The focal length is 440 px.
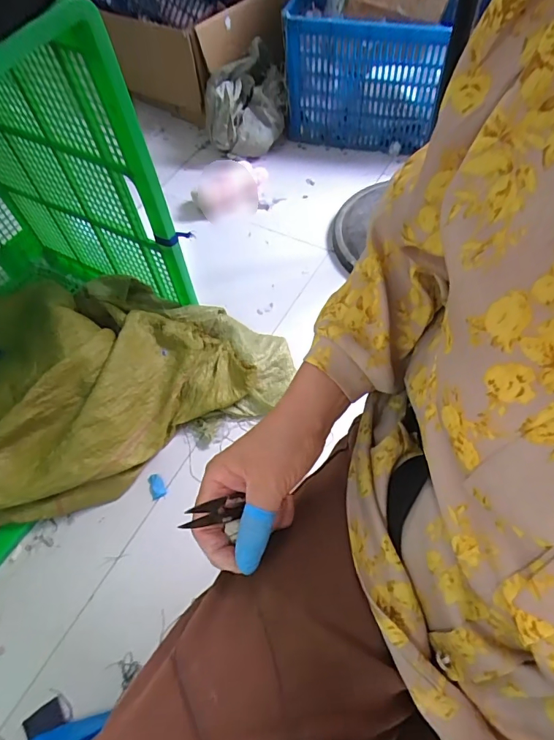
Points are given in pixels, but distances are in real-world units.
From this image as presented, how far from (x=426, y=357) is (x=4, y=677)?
886mm

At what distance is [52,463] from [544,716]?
812 mm

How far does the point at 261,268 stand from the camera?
124.3 centimetres

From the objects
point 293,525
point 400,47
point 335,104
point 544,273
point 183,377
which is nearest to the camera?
point 544,273

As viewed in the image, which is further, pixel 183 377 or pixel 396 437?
pixel 183 377

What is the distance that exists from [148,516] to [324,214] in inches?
40.76

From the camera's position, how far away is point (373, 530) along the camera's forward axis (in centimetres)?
32.9

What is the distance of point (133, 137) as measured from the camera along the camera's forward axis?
71.5 centimetres

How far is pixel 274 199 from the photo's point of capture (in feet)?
4.497

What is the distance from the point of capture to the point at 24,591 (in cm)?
81.8

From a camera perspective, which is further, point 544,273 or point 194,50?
point 194,50

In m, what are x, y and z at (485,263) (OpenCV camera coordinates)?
(0.102, -0.052, 0.216)

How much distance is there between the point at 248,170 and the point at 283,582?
1280 millimetres

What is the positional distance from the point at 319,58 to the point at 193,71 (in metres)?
0.460

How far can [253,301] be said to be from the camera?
45.75 inches

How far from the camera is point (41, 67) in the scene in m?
0.680

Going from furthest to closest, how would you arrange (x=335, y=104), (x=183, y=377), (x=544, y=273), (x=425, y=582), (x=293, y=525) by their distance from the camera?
(x=335, y=104) → (x=183, y=377) → (x=293, y=525) → (x=425, y=582) → (x=544, y=273)

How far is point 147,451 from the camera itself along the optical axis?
0.913 m

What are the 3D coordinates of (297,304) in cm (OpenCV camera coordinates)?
(5.3, -17.2, 116.5)

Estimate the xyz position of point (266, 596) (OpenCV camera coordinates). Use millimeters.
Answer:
(-7, 150, 293)

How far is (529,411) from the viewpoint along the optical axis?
0.202m

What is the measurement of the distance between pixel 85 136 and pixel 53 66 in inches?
4.49

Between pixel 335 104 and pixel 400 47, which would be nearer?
pixel 400 47
